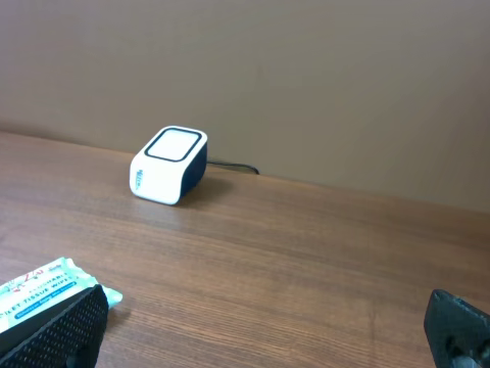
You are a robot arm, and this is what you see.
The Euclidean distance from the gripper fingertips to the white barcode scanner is 0.431 m.
